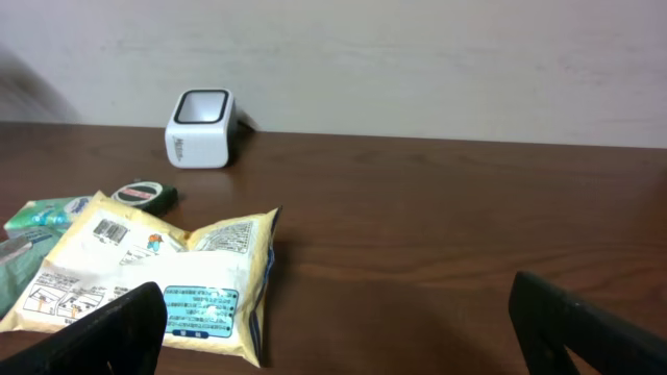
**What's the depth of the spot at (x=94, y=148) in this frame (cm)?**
Depth: 53.9 cm.

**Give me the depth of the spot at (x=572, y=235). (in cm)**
Approximately 37.2 cm.

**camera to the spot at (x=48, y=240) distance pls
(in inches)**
The depth is 12.1 in.

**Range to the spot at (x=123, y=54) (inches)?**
Depth: 21.3 in.

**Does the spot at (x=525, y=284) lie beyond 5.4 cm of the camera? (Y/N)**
Y

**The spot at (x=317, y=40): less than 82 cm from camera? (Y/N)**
Y

